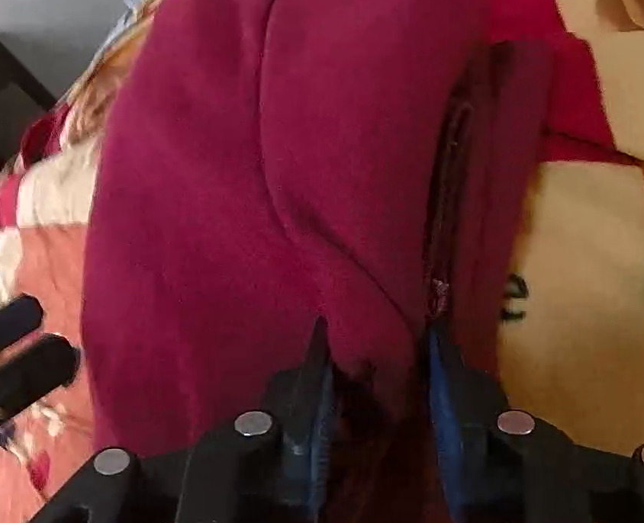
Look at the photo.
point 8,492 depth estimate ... 320 millimetres
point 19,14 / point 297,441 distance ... 1989 millimetres
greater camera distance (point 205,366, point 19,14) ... point 19,14
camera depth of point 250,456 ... 75 millimetres
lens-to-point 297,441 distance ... 79 millimetres
